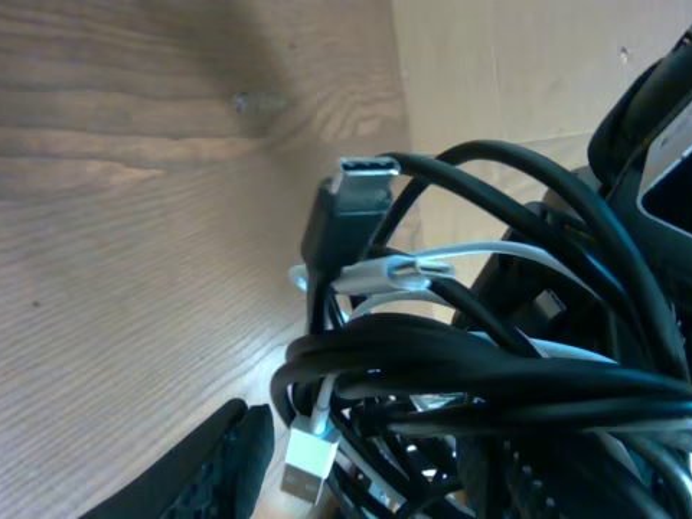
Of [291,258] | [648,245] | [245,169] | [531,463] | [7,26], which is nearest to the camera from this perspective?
[531,463]

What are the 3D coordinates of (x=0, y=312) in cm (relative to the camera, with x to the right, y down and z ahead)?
(-15.7, 2.4, 21.9)

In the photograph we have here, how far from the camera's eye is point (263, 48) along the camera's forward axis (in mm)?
435

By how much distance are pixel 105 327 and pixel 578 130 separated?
2.726ft

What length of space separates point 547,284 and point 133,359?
244mm

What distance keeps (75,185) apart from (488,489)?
26.5 cm

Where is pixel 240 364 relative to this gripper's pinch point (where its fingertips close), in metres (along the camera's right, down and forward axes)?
(-0.087, 0.050, 0.282)

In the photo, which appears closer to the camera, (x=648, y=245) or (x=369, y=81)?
(x=648, y=245)

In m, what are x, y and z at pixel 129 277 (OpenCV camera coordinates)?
(-0.129, 0.011, 0.284)

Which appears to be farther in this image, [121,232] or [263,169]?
[263,169]

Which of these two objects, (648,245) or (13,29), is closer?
(648,245)

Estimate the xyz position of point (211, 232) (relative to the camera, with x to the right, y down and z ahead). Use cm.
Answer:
(-10.0, -2.0, 35.5)

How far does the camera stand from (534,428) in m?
0.071

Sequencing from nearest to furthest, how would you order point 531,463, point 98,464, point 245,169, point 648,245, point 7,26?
point 531,463 → point 648,245 → point 7,26 → point 98,464 → point 245,169

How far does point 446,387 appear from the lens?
0.260ft

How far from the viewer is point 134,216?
0.291m

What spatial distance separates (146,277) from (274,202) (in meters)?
0.166

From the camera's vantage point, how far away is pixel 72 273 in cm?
25.2

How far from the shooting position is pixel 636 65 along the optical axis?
2.511 feet

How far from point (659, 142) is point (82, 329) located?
27.1 cm

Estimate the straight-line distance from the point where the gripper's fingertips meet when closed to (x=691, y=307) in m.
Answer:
0.103

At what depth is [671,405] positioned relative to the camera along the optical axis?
0.219 feet

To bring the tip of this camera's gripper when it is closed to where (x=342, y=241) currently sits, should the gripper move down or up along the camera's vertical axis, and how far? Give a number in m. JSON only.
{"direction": "up", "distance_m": 0.038}

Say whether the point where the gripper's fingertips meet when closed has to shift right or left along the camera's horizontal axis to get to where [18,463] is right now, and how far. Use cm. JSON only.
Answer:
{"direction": "left", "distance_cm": 15.5}

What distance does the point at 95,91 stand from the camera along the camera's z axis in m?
0.271

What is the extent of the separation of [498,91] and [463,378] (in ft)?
2.821

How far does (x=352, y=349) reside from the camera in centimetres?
9.1
